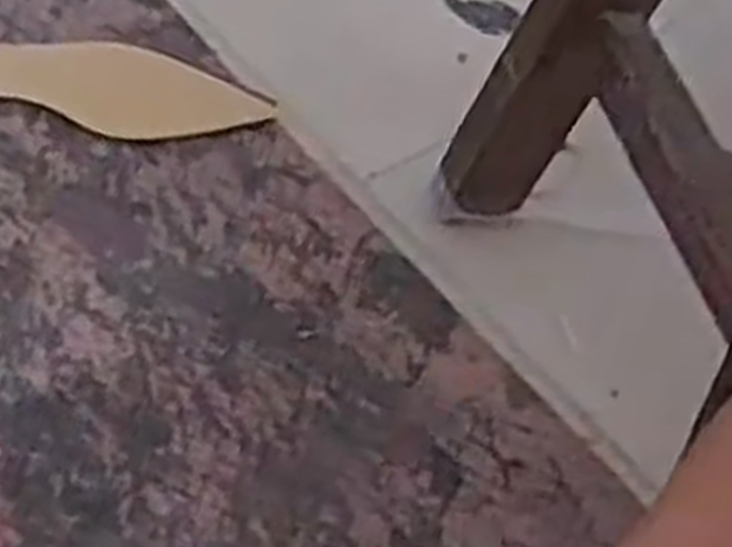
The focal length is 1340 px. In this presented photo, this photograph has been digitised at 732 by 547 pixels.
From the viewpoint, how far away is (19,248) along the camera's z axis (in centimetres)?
74.1

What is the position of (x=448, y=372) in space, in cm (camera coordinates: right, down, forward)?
(4.4, 5.3, 73.5)

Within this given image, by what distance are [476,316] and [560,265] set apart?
0.069 metres

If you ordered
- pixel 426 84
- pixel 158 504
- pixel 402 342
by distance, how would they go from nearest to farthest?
1. pixel 158 504
2. pixel 402 342
3. pixel 426 84

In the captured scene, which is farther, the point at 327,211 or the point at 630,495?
the point at 327,211

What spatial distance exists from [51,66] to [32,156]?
6.9cm

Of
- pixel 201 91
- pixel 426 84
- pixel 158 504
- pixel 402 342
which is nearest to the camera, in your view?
pixel 158 504

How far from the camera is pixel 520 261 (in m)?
0.787

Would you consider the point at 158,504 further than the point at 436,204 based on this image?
No

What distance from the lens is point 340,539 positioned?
2.189ft

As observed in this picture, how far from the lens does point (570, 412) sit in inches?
28.92

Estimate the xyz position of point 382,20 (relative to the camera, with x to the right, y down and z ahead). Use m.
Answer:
(0.011, -0.168, 0.881)

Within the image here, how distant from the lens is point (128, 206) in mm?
774

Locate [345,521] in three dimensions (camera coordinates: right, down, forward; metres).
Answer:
(-0.011, 0.122, 0.673)

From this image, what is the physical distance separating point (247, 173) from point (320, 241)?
0.065m

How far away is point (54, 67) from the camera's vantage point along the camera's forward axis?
81.9cm

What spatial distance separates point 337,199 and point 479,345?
0.399ft

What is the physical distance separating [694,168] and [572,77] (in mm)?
141

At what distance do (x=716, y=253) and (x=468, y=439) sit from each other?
18.0 centimetres

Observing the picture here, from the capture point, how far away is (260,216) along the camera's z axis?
2.550 ft

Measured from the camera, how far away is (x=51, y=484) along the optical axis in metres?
0.654

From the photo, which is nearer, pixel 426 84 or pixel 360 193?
pixel 360 193

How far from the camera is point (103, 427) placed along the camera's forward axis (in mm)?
676
